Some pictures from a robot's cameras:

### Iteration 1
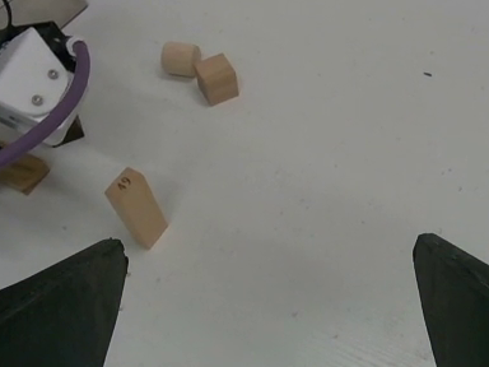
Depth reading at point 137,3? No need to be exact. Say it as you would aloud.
Fifty-six centimetres.

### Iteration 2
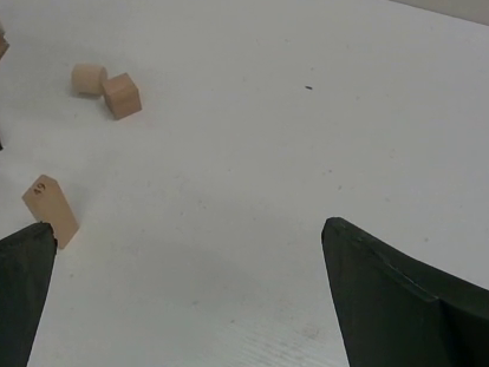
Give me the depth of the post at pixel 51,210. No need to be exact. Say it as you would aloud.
Thirty-five centimetres.
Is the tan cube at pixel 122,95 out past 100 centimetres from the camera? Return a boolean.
False
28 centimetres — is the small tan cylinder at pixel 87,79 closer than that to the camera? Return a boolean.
False

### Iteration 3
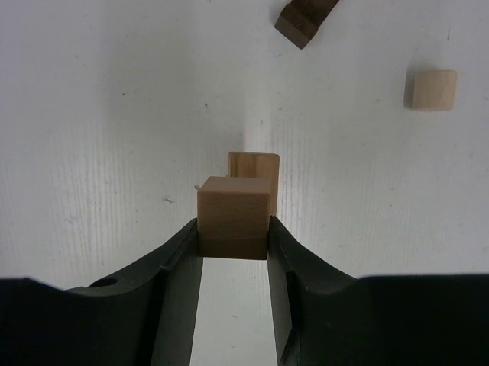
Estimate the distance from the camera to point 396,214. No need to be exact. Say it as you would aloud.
Twenty-eight centimetres.
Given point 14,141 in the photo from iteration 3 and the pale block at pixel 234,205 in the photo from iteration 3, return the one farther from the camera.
Point 14,141 in the photo from iteration 3.

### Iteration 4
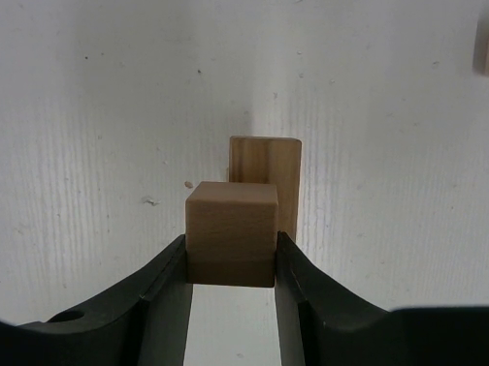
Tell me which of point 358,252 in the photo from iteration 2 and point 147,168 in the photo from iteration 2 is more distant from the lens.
Point 147,168 in the photo from iteration 2.

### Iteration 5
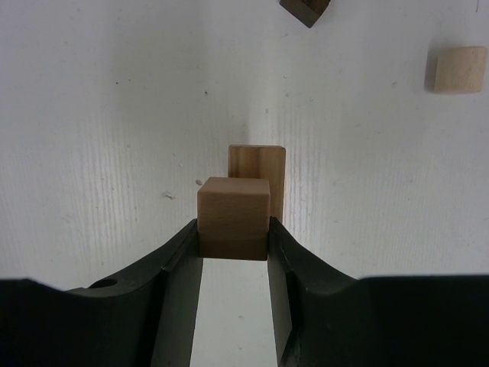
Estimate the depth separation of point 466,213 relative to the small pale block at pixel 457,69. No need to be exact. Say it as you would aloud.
Five centimetres.

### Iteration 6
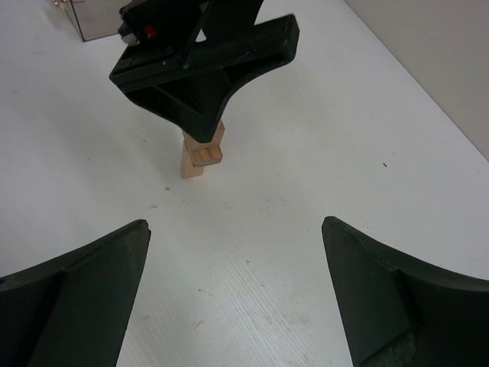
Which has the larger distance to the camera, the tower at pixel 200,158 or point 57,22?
Point 57,22.
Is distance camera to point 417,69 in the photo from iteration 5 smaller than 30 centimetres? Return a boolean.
True
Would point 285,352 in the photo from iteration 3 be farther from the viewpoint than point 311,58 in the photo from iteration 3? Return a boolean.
False
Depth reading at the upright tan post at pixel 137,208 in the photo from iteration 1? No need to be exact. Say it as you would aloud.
Thirty-five centimetres.
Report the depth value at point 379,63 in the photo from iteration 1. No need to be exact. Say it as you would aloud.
Forty-eight centimetres.
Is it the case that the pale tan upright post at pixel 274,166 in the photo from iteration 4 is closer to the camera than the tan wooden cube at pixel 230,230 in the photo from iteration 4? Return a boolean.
False
